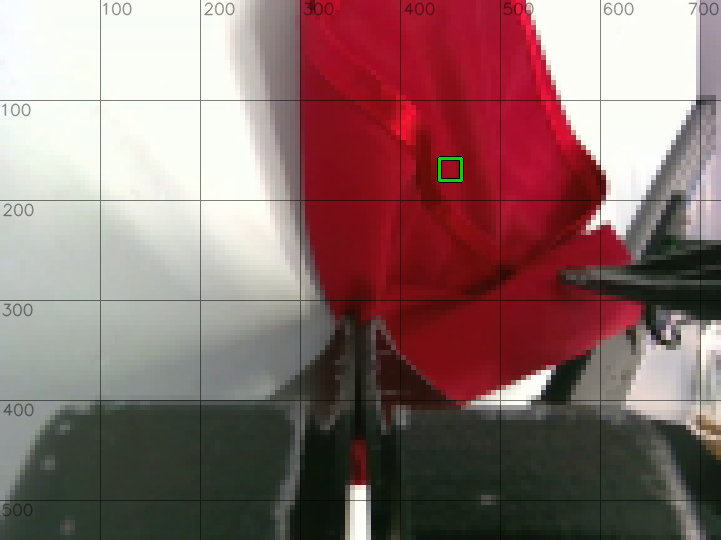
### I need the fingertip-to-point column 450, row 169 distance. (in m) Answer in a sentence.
Distance is 0.082 m.

